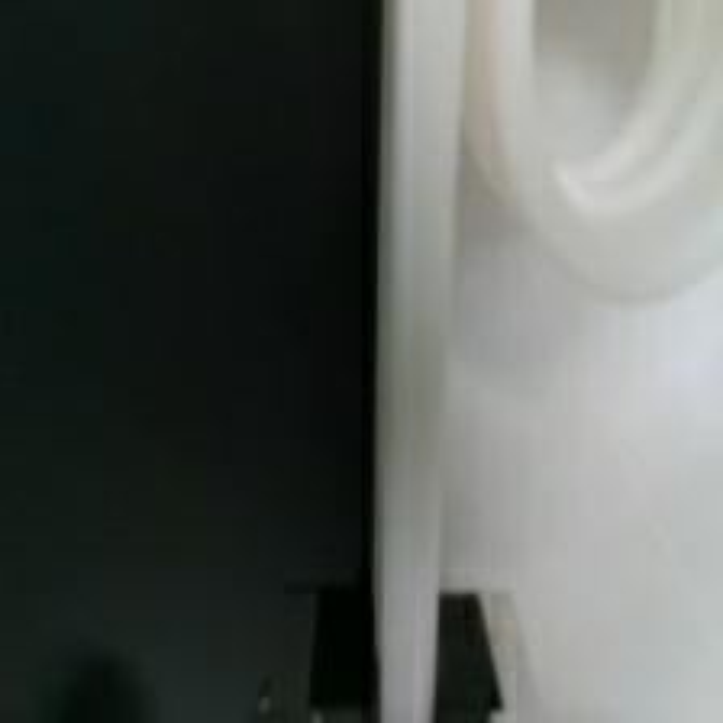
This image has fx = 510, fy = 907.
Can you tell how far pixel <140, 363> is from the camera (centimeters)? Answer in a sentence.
The distance from the camera to pixel <140, 363> is 11 centimeters.
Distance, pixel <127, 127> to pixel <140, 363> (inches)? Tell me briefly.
Straight-line distance, pixel <127, 127> to pixel <140, 363>: 1 inch.
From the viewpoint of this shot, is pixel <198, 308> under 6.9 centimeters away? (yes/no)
No
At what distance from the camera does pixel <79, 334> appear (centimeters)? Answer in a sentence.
The camera sees pixel <79, 334> at a depth of 11 centimeters.
